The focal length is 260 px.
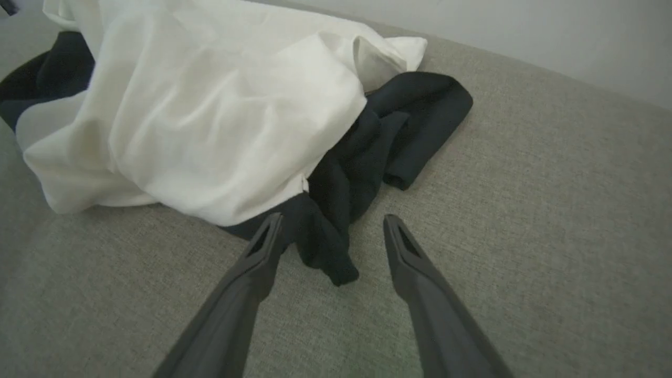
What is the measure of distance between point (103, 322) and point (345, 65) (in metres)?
0.214

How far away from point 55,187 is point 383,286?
192mm

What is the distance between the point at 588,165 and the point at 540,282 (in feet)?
0.375

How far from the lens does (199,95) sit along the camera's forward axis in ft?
0.403

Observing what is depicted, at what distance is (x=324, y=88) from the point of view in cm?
15.1

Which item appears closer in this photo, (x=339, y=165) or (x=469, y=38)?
(x=339, y=165)

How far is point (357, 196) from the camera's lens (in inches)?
6.20

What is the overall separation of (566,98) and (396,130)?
0.212 metres

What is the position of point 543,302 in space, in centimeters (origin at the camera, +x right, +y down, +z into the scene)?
(11.4, 6.3, 13.7)

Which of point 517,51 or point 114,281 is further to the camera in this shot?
point 517,51

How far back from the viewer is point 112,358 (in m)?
0.130

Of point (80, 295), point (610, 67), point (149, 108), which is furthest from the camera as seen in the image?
point (610, 67)

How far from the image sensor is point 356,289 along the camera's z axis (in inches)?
5.54

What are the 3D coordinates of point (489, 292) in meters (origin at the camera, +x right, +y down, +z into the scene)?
(0.085, 0.058, 0.139)

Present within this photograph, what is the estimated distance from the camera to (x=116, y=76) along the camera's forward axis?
0.122 m

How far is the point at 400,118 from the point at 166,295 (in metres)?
0.172

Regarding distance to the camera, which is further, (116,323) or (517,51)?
(517,51)

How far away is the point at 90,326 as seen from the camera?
137 mm

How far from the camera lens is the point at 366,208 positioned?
6.25 inches

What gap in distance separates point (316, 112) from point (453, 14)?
0.384 m

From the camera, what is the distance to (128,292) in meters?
0.145

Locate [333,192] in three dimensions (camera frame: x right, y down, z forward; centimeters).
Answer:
(0.0, 0.3, 14.1)

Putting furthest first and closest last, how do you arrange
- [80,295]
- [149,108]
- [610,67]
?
1. [610,67]
2. [80,295]
3. [149,108]
